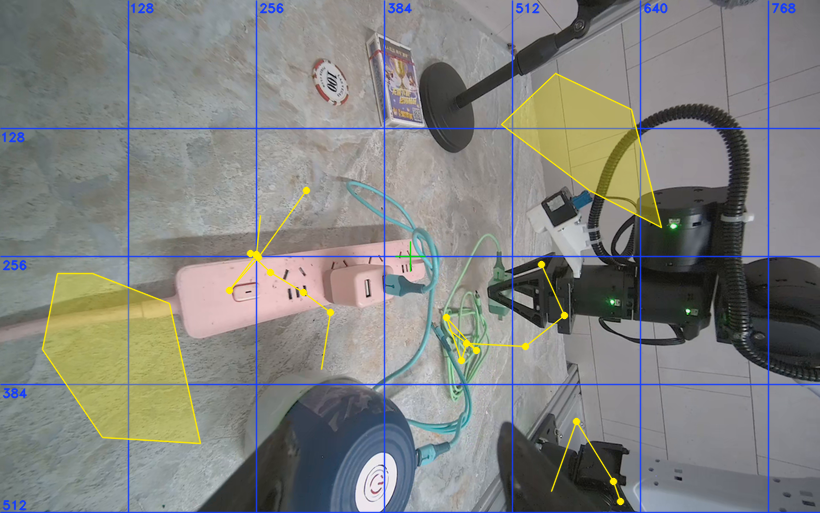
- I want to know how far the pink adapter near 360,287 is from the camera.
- 206 mm
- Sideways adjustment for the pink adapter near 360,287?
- 27 mm to the left
